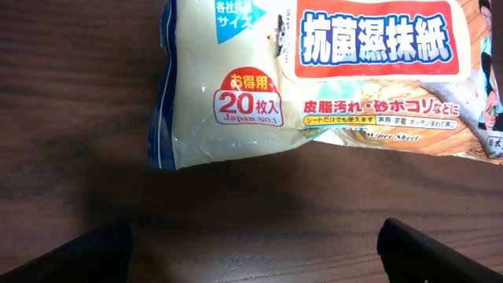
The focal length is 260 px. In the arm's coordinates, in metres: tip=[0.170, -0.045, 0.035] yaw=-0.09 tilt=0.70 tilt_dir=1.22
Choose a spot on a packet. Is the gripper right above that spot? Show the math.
Packet: pixel (355, 73)
Spot straight below the gripper: (232, 221)
Error right in the picture ≈ 0.056 m
Error up in the picture ≈ 0.075 m
Picture right, in the arm's axes = (cos(yaw), sin(yaw)) = (cos(-0.09), sin(-0.09)) = (0.996, -0.090)
Picture up, in the arm's axes = (-sin(yaw), cos(yaw)) = (0.090, 0.996)
Move = error right × picture right + error up × picture up = 0.056 × (0.996, -0.090) + 0.075 × (0.090, 0.996) = (0.063, 0.070) m
Target = tip + move = (0.170, -0.045) + (0.063, 0.070) = (0.233, 0.025) m
Distance to move = √(0.063² + 0.070²) = 0.094 m
Lined up (within 0.02 m)? 0.094 ≥ 0.02, so no
